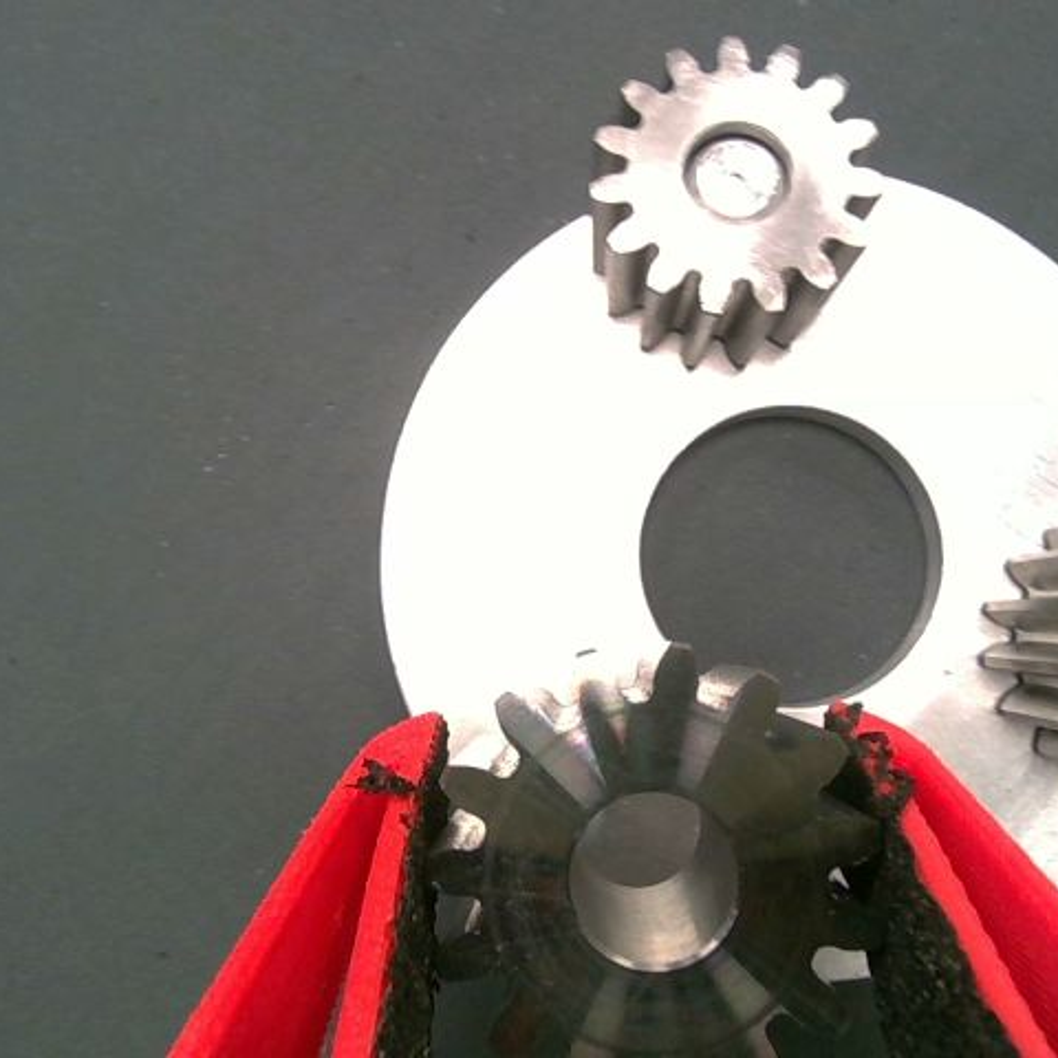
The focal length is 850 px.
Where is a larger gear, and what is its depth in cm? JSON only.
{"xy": [649, 860], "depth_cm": 7.8}
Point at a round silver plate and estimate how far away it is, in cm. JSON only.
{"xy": [957, 353], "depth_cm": 14.7}
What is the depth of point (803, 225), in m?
0.122
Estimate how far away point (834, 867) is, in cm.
7.8
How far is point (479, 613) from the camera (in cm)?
14.3
